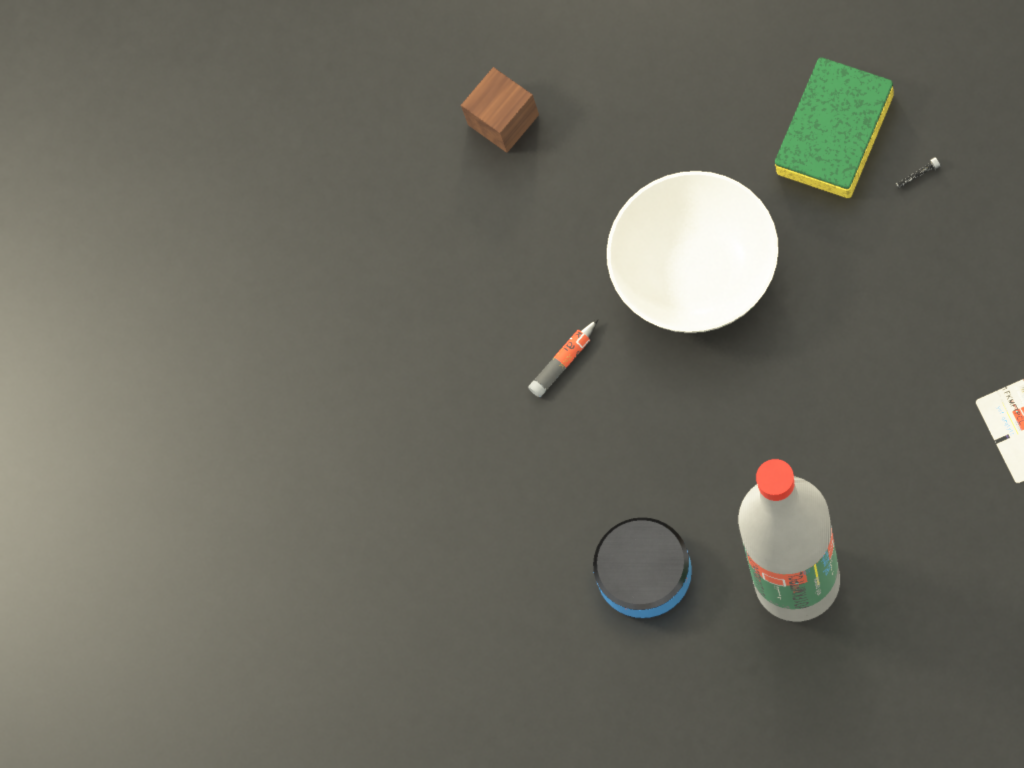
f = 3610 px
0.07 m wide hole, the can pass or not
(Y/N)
N.

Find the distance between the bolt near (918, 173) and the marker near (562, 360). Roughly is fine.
0.4 m.

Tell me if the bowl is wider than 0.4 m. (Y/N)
N.

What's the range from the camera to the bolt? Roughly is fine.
3.3 m.

